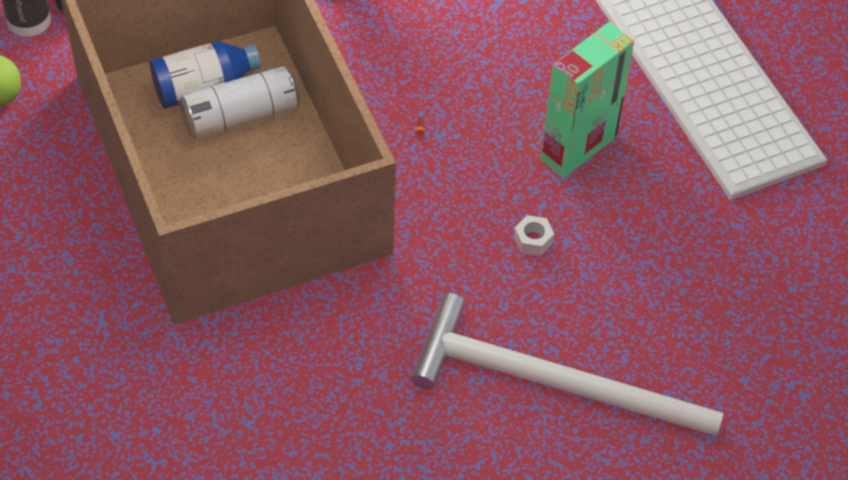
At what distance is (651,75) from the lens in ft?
7.18

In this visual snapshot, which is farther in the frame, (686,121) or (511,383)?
(686,121)

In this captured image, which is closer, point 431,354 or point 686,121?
point 431,354

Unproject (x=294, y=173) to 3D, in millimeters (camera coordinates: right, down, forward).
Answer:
(-151, -77, 2100)

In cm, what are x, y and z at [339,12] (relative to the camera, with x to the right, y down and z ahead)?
(-10.5, -28.4, 225.0)

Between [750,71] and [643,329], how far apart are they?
0.39 metres

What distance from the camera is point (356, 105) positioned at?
1950 mm

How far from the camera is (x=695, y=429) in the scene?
75.32 inches

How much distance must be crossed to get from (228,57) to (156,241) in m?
0.33

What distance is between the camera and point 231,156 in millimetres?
2112

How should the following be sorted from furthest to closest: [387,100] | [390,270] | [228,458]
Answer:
1. [387,100]
2. [390,270]
3. [228,458]

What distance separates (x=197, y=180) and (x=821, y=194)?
28.65 inches

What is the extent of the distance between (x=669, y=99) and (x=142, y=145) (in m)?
0.63

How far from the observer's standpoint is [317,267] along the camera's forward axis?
2.00 meters

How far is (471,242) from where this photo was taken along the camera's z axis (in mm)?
2054

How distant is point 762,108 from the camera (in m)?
2.16

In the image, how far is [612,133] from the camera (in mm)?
2132
